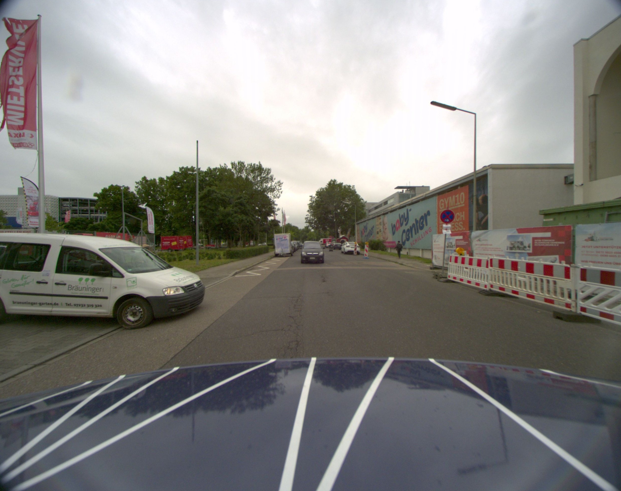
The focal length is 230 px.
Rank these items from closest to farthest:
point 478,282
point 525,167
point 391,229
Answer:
point 478,282 → point 525,167 → point 391,229

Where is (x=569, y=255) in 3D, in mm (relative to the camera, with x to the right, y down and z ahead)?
(7148, 282, 6178)

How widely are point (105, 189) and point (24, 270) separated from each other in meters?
80.3

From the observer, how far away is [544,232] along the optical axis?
22.3 ft

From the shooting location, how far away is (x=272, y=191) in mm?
47170

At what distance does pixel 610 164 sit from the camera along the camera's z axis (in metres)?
11.3

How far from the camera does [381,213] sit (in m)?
43.9

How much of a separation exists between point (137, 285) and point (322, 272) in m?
8.80

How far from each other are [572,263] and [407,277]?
17.6 feet

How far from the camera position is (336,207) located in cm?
7064

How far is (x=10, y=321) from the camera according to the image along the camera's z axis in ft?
14.5

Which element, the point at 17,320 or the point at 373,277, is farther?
the point at 373,277

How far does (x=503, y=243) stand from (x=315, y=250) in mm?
11007

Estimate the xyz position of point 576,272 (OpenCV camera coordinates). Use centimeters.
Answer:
(711, 73, 599)

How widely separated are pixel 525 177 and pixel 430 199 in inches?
385

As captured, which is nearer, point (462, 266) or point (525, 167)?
point (462, 266)

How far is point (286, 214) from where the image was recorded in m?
76.3

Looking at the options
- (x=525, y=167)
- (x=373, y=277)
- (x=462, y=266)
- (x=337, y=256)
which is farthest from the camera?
(x=337, y=256)

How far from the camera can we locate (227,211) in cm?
3755

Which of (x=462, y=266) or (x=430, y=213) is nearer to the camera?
(x=462, y=266)

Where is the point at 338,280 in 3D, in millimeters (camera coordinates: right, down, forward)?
(1176, 1473, 9535)

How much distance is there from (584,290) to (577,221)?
509 centimetres

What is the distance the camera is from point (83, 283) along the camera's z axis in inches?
181
